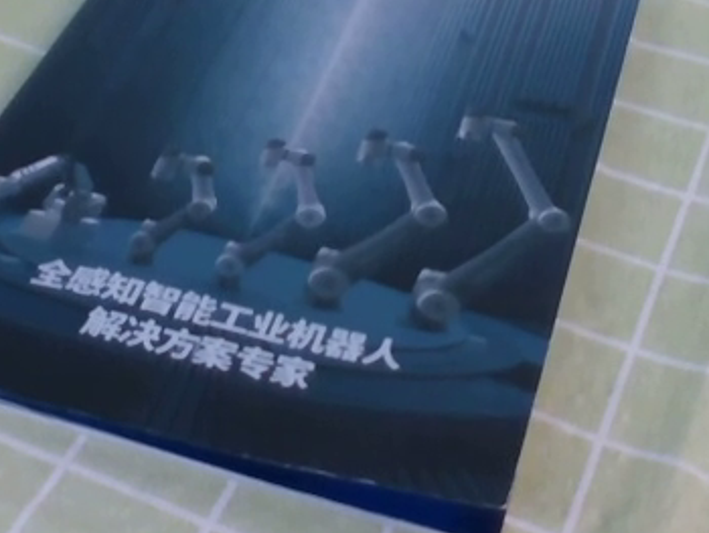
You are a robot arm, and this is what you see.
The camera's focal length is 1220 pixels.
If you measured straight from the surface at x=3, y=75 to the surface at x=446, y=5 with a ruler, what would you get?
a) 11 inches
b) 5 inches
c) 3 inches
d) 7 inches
d
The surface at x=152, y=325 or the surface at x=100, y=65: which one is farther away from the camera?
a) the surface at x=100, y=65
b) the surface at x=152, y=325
a
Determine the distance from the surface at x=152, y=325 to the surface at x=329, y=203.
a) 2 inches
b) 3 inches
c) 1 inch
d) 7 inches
b
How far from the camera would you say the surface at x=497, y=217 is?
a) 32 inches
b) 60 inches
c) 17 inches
c
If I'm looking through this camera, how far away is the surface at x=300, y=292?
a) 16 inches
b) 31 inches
a
